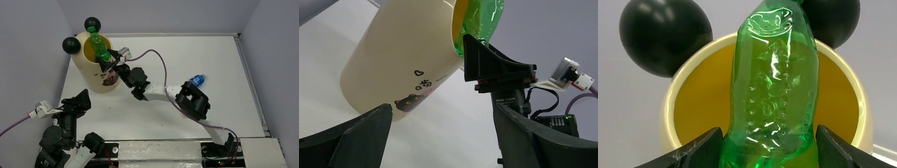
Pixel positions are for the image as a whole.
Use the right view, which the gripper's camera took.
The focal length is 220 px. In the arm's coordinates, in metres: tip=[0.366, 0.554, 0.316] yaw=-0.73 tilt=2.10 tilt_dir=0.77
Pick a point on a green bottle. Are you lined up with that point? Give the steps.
Green bottle: at (773, 73)
Where the gripper would land if lowered vertically: (769, 132)
Error right in the picture ≈ 0.009 m
Error up in the picture ≈ -0.008 m, ignoring height (the point only appears above the landing spot because of the viewpoint)
Picture right, in the arm's axes = (cos(yaw), sin(yaw)) = (cos(-0.73), sin(-0.73)) = (0.745, -0.667)
Picture up, in the arm's axes = (-sin(yaw), cos(yaw)) = (0.667, 0.745)
Move = error right × picture right + error up × picture up = 0.009 × (0.745, -0.667) + (-0.008) × (0.667, 0.745) = (0.001, -0.012) m
Target = tip + move = (0.366, 0.554) + (0.001, -0.012) = (0.367, 0.542) m
Length of the move = √(0.001² + (-0.012)²) = 0.012 m
Lined up (within 0.02 m)? 0.012 < 0.02, so yes
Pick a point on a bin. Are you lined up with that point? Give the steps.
Bin: at (667, 121)
Where the gripper would land if lowered vertically: (769, 132)
Error right in the picture ≈ -0.069 m
Error up in the picture ≈ 0.005 m
Picture right, in the arm's axes = (cos(yaw), sin(yaw)) = (cos(-0.73), sin(-0.73)) = (0.745, -0.667)
Picture up, in the arm's axes = (-sin(yaw), cos(yaw)) = (0.667, 0.745)
Move = error right × picture right + error up × picture up = -0.069 × (0.745, -0.667) + 0.005 × (0.667, 0.745) = (-0.048, 0.050) m
Target = tip + move = (0.366, 0.554) + (-0.048, 0.050) = (0.318, 0.604) m
Length of the move = √((-0.048)² + 0.050²) = 0.069 m
Lined up (within 0.02 m)? 0.069 ≥ 0.02, so no
